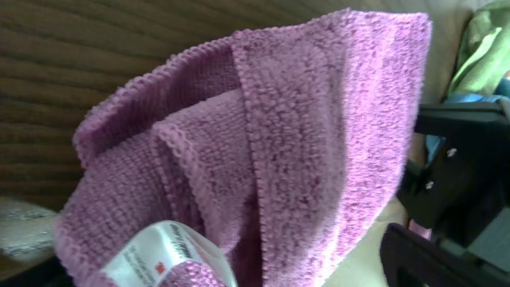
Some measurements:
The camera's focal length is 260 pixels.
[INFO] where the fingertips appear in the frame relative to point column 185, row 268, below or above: above
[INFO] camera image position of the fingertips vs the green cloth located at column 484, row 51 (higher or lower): lower
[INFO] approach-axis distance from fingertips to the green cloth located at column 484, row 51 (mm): 298
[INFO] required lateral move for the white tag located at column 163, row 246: left
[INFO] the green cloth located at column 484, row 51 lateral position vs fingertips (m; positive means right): 0.308
